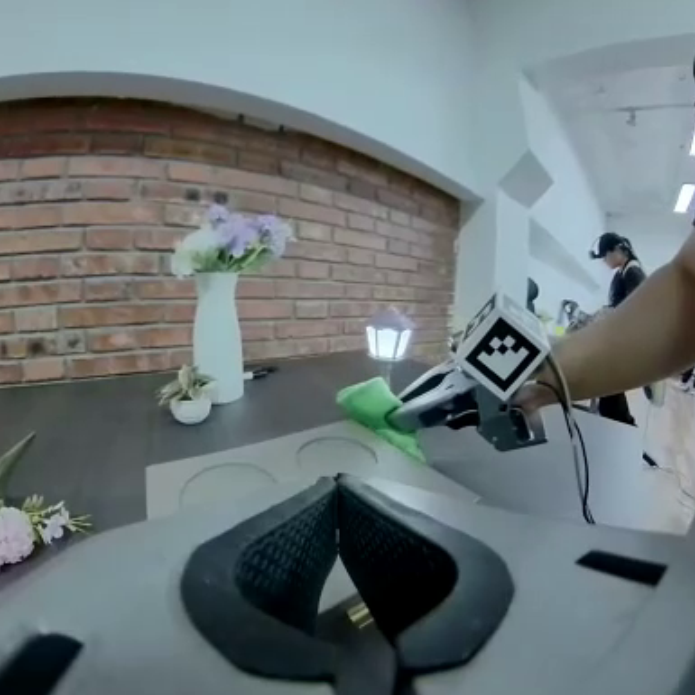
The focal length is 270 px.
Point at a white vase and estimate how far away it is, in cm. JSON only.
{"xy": [215, 320], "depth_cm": 46.2}
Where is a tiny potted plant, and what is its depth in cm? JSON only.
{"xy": [186, 398], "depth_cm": 38.4}
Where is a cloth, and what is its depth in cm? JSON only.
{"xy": [372, 399], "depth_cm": 33.1}
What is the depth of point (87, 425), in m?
0.34
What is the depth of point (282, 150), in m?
0.69
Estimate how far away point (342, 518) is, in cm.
9.5
